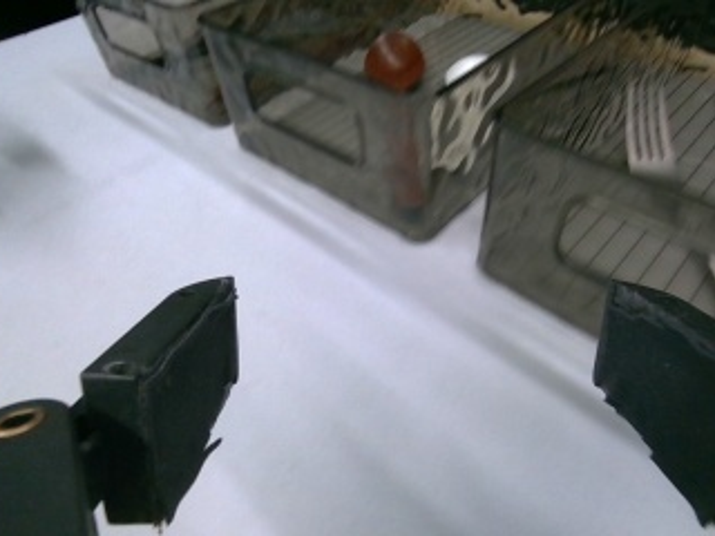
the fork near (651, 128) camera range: 11.0 inches.
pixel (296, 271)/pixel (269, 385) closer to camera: Pixel (269, 385).
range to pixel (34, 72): 16.4 inches.
